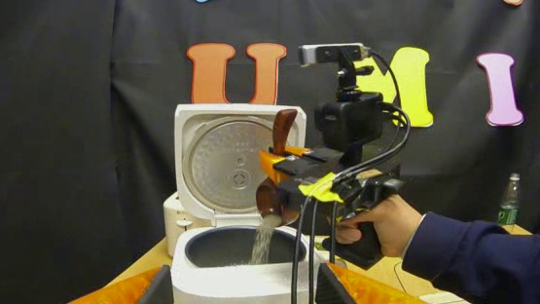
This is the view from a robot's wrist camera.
Relative to the surface at (464, 284), the surface at (209, 60) is further back by 71 cm.
In this image, the depth of the surface at (360, 97) is roughly 35 cm.
From the viewpoint of this photo, the surface at (365, 12) is 93 cm away.
Along the camera's viewing axis, the surface at (187, 90) is 98 cm out.
The distance from the camera to the surface at (90, 253) is 87 cm.
The camera is separated from the surface at (325, 68) by 96 cm.
